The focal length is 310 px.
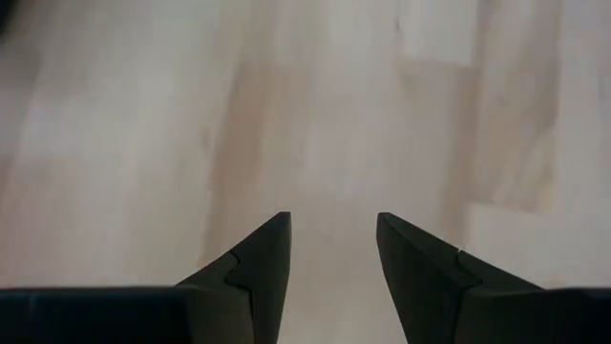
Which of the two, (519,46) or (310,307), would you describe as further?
(519,46)

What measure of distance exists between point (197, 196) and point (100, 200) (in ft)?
0.171

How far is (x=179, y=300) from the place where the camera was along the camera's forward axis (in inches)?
1.38

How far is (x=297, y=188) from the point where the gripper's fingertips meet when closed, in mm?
62

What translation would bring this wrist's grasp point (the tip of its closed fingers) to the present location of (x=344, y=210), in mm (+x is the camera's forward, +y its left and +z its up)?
(58, -9, 0)

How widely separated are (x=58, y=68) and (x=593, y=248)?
0.315 m

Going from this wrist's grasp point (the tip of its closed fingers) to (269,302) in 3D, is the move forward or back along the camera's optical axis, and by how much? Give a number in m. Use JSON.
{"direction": "back", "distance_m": 0.035}

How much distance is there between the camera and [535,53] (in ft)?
0.593

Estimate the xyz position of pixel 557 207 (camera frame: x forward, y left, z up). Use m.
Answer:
(0.170, -0.138, -0.018)

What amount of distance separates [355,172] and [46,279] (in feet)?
0.565

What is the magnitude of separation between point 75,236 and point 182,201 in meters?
0.059

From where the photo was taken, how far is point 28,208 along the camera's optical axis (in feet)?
0.537

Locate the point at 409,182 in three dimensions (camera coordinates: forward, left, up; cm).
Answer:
(17.0, -5.5, -0.4)

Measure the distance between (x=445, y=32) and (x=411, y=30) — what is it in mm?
20

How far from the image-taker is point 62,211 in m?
0.164

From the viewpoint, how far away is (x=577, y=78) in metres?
0.179

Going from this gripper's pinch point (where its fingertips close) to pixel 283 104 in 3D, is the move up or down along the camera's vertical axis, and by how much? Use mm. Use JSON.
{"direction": "up", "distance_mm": 59}

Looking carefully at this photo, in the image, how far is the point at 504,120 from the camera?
17.5cm

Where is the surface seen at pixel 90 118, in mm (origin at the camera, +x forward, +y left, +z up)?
(171, 121, 31)

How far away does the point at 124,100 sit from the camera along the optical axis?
0.172 meters

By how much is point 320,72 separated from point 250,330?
0.485 feet

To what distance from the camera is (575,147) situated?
0.174 m

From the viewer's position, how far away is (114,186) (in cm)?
16.6
